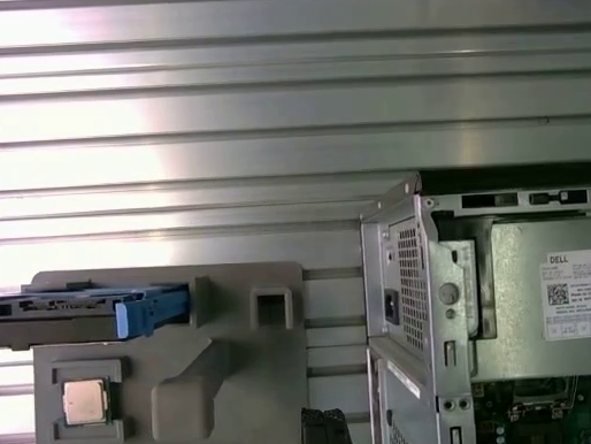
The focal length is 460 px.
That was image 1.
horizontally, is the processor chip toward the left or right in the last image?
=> left
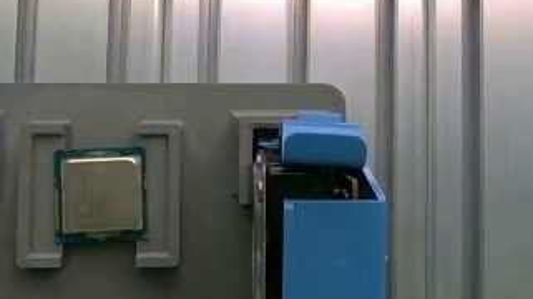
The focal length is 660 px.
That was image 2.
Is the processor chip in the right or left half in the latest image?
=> left
